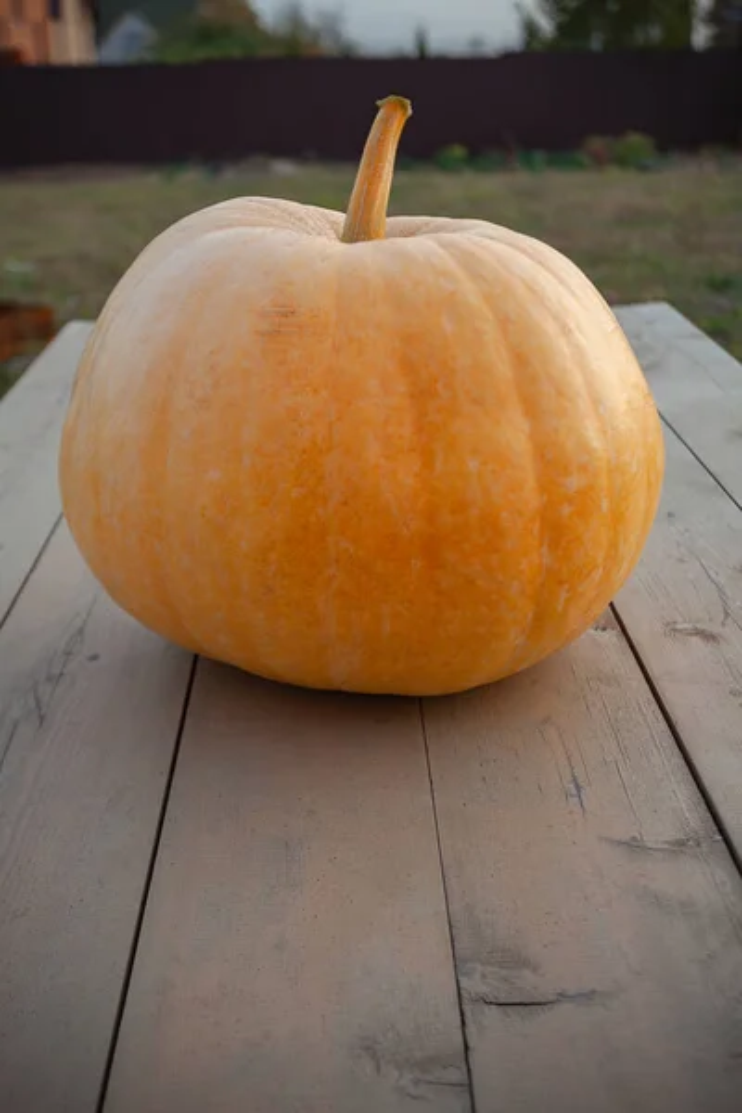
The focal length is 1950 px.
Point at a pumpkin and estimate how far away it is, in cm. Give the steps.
Position in the image: (360, 442)
Edge pixels: (71, 403), (661, 481)
Span in pixels = sqrt((661 - 71)**2 + (481 - 403)**2) = 595 px
True span ~ 34.0 cm
Distance = focal length * true span / span in pixels = 1950 * 34.0 / 595 = 111.4 cm
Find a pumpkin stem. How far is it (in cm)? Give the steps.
Position in the image: (375, 173)
Edge pixels: (357, 242), (396, 97)
Span in pixels = sqrt((396 - 357)**2 + (242 - 97)**2) = 150 px
True span ~ 9.1 cm
Distance = focal length * true span / span in pixels = 1950 * 9.1 / 150 = 118.3 cm
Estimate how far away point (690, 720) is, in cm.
114.7
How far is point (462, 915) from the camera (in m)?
0.985
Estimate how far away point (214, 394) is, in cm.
110.3
